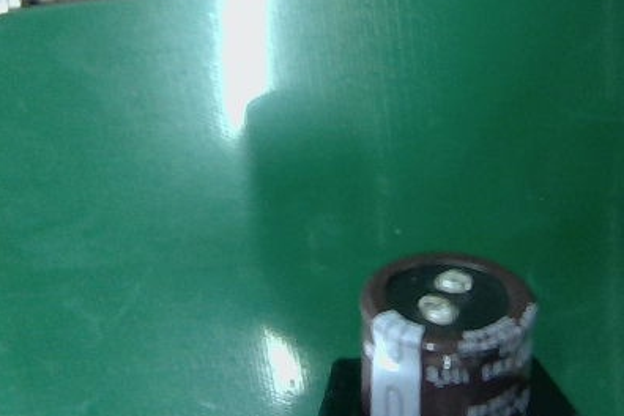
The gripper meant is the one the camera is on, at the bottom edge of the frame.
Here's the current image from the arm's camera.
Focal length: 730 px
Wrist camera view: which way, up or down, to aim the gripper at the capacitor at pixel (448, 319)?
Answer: up
